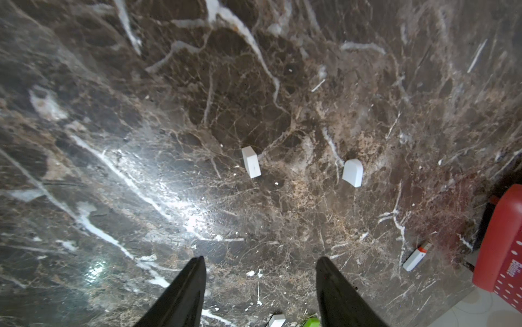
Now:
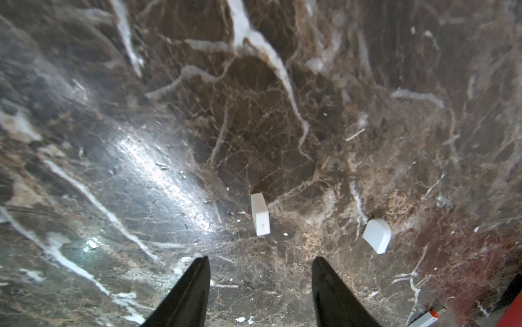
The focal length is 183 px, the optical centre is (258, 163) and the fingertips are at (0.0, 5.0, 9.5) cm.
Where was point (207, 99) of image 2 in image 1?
[194, 67]
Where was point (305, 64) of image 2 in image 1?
[267, 30]
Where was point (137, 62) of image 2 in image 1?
[136, 43]
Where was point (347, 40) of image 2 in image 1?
[297, 6]
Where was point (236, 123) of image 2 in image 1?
[220, 86]
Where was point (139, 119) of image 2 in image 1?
[143, 90]
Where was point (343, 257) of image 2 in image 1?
[330, 201]
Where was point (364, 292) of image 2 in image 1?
[355, 234]
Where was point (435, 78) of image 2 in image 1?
[373, 29]
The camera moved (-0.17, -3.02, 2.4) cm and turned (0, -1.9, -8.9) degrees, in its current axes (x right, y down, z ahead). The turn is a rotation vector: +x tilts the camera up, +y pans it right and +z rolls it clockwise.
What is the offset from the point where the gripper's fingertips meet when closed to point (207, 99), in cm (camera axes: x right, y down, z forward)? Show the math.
In image 1: (194, 67)
Lens distortion: small, but non-square pixels can throw off triangulation
Estimated depth ≈ 8.7 cm
Right of the camera = (x - centre x) · depth / focal length = (207 - 258) · 8.7 / 183 = -2.4 cm
Down from the camera = (y - centre y) · depth / focal length = (99 - 163) · 8.7 / 183 = -3.0 cm
Offset = (right, down, depth) - fingertips = (-2.4, -3.0, 8.7) - (0.0, 5.0, 9.5) = (-2.4, -8.0, -0.8) cm
Between the fingers? no
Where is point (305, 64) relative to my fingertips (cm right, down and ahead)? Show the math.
In image 1: (267, 30)
Lens distortion: small, but non-square pixels can throw off triangulation
Estimated depth ≈ 8.9 cm
Right of the camera ≈ 2.3 cm
Down from the camera ≈ -4.5 cm
Offset = (right, down, depth) - fingertips = (2.3, -4.5, 8.9) - (0.0, 5.0, 9.5) = (2.3, -9.5, -0.6) cm
Between the fingers? no
